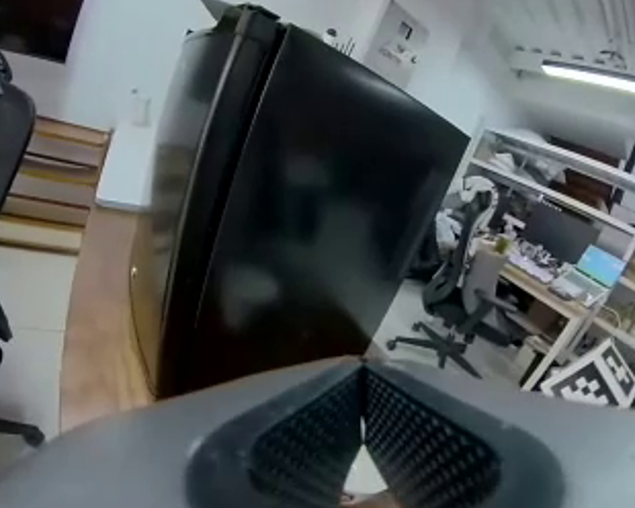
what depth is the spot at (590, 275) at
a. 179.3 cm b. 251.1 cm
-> a.
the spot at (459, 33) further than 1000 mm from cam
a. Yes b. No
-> a.
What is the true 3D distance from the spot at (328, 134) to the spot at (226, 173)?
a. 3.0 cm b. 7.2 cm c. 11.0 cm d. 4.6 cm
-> c.
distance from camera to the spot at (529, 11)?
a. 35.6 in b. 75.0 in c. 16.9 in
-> b.
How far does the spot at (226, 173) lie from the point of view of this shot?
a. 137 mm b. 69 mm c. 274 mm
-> c.
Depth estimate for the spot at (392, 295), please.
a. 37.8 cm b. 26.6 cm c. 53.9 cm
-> c.
